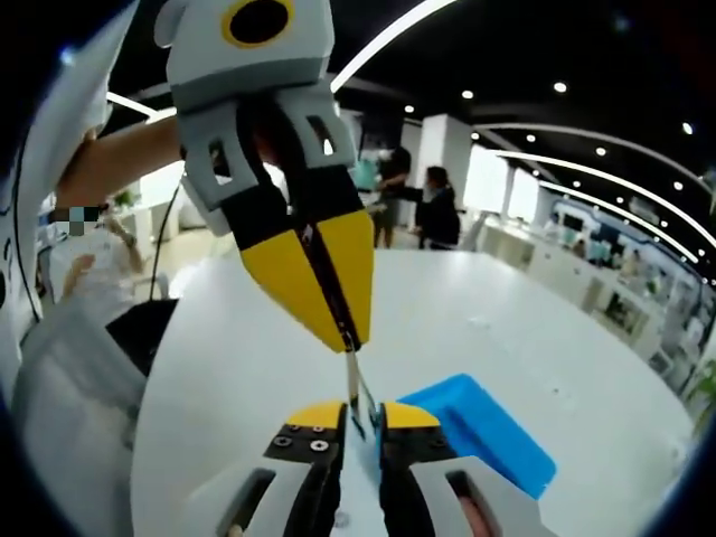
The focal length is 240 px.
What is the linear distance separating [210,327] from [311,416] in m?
0.345

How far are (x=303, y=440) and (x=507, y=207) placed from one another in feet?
16.229

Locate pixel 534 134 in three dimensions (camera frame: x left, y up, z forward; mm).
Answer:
(-2823, 2448, 2502)

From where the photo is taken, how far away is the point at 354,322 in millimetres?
92

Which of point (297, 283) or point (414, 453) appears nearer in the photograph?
point (414, 453)

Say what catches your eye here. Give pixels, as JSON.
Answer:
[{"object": "tweezers", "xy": [355, 382]}]

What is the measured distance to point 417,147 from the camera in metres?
3.264

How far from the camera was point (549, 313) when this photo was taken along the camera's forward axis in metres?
0.550

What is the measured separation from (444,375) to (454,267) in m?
0.528

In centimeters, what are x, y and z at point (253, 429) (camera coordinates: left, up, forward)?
(11.8, -15.8, 20.5)

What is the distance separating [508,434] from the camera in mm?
180

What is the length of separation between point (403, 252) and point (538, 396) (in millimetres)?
657

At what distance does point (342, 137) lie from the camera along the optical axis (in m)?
0.095

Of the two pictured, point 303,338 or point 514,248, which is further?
point 514,248

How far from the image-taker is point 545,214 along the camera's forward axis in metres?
3.654

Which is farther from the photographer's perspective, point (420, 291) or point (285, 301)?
point (420, 291)

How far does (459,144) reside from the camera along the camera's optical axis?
285.1 centimetres

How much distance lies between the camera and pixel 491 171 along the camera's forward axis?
345.5cm
